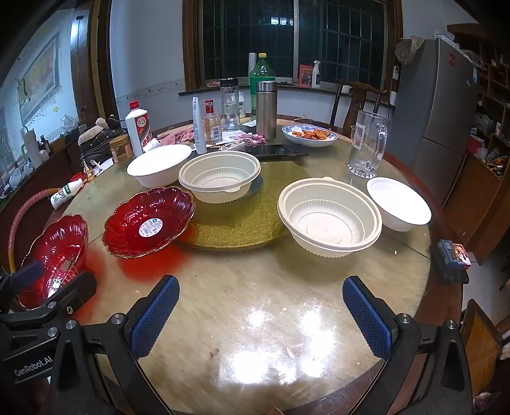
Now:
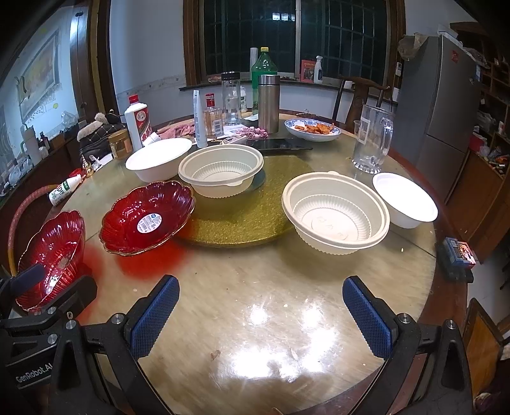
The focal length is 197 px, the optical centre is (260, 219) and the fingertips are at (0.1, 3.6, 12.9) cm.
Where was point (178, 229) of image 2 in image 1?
[178, 233]
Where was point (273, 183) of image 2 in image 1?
[270, 189]
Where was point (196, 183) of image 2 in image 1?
[196, 188]
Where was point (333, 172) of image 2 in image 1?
[328, 178]
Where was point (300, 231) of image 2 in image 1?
[295, 235]
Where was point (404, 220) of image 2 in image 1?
[397, 223]
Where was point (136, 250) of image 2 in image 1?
[138, 253]
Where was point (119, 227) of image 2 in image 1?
[121, 231]
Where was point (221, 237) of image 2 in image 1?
[219, 241]
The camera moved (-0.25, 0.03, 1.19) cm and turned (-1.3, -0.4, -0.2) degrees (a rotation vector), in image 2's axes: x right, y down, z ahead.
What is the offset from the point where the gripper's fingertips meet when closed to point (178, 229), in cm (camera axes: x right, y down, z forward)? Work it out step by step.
In image 1: (178, 233)
Lens distortion: small
Corrected for the turn = (178, 233) rotated by (1.3, 0.4, 0.2) degrees = (180, 228)
Shift in x = 180 - 178 = 2 px, too small to triangulate
Depth ~ 22.7 cm
Right of the camera ~ -10.1 cm
Down from the camera ~ 1.1 cm
Offset = (right, down, depth) - fingertips = (-10.1, 1.1, 22.7) - (0.1, 3.6, 12.9) = (-10.2, -2.5, 9.8) cm
If I closed now, would that point be between the fingertips? no
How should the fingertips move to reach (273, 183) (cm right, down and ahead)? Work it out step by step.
In image 1: (270, 189)
Lens distortion: small
Corrected for the turn = (270, 189) rotated by (1.3, 0.4, 0.2) degrees = (272, 184)
Shift in x = 272 - 273 = -1 px, too small to triangulate
Depth ~ 36.9 cm
Right of the camera = (x - centre x) * depth / focal length = (273 - 260) * 36.9 / 197 = 2.4 cm
Down from the camera = (y - centre y) * depth / focal length = (183 - 219) * 36.9 / 197 = -6.7 cm
Offset = (right, down, depth) - fingertips = (2.4, -6.7, 36.9) - (0.1, 3.6, 12.9) = (2.3, -10.3, 24.0) cm
If I closed now, would that point be between the fingertips? no
